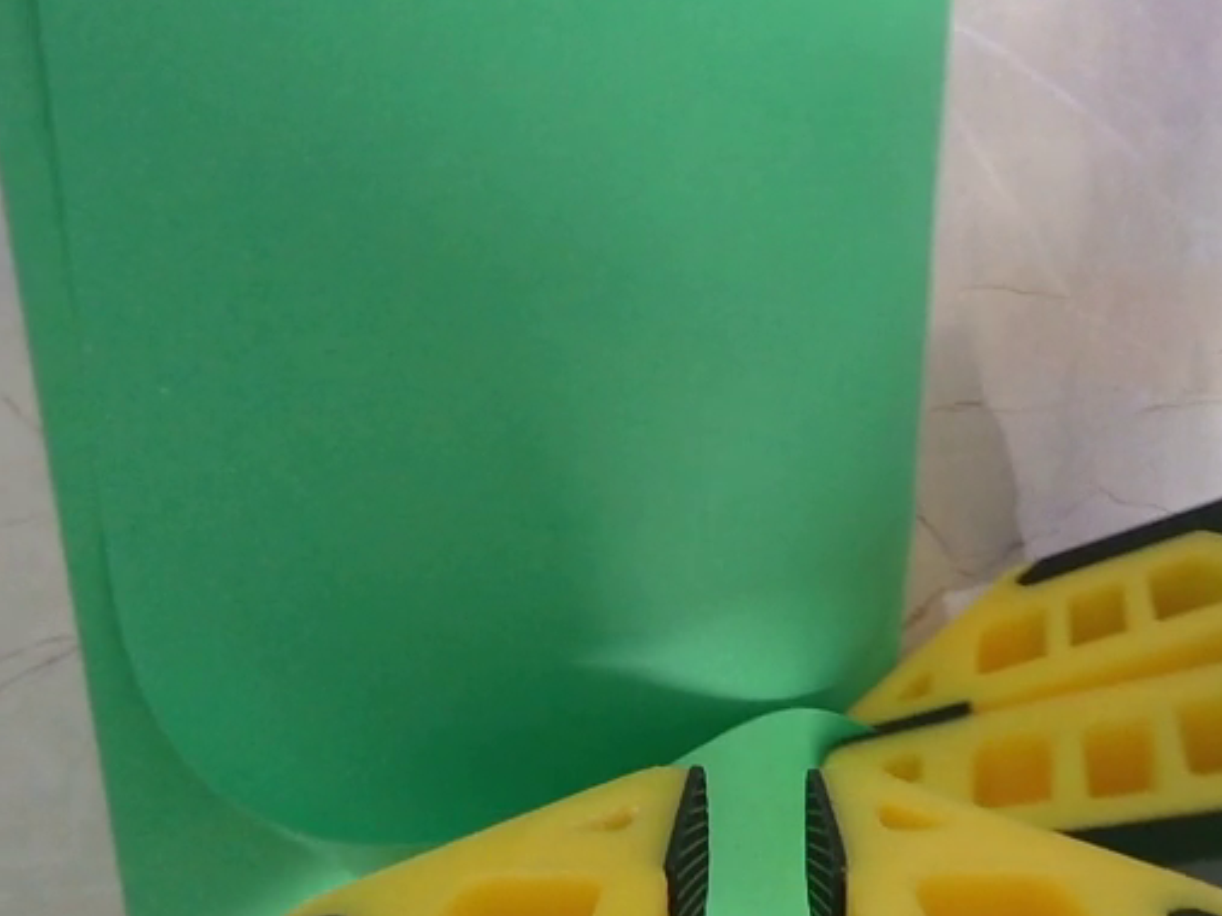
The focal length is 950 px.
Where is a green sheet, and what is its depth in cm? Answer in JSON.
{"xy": [468, 220], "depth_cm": 8.9}
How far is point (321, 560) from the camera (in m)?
0.087
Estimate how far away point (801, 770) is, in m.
0.127
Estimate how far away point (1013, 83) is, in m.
0.130
